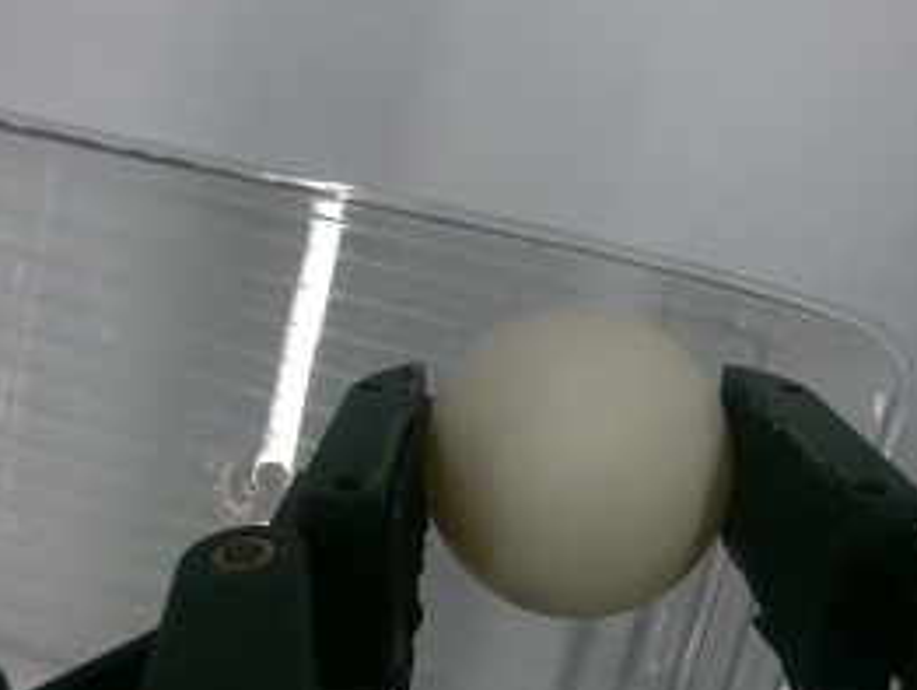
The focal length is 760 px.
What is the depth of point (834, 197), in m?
0.191
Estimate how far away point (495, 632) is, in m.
0.218
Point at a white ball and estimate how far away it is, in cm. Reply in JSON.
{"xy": [579, 464], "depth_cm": 7.9}
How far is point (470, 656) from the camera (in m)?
0.220
